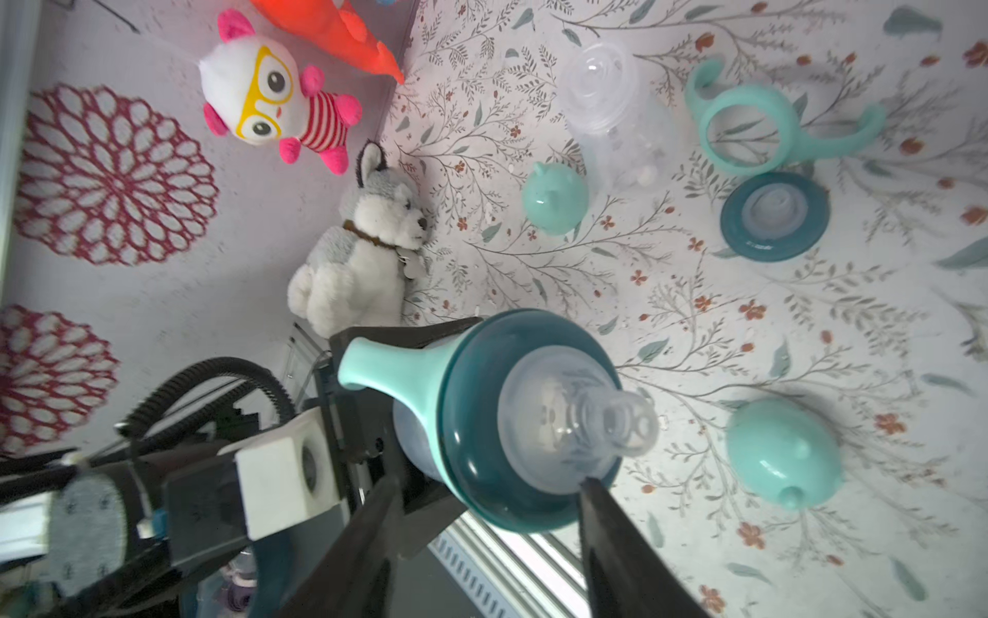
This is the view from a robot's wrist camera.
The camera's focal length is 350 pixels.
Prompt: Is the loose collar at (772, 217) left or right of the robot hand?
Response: Going by the photo, right.

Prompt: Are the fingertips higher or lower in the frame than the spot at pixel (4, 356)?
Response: The fingertips are lower in the frame.

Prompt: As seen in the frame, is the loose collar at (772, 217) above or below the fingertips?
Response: In the frame, the loose collar at (772, 217) is above the fingertips.

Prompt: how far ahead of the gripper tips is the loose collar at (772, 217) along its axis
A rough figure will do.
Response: Roughly 20 cm ahead of the tips.

